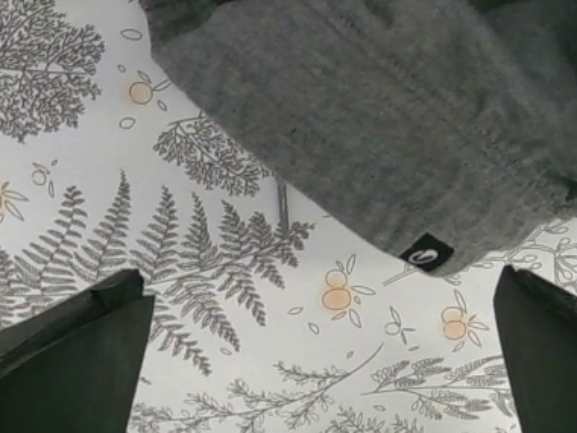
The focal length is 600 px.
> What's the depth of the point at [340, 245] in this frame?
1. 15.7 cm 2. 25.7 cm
2. 25.7 cm
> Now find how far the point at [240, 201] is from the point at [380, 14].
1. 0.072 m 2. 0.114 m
2. 0.114 m
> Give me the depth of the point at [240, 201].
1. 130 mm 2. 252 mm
2. 252 mm
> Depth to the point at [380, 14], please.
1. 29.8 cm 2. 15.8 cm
2. 15.8 cm
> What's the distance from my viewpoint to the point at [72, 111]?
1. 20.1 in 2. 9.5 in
2. 9.5 in
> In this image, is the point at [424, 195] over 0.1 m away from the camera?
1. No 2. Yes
2. Yes
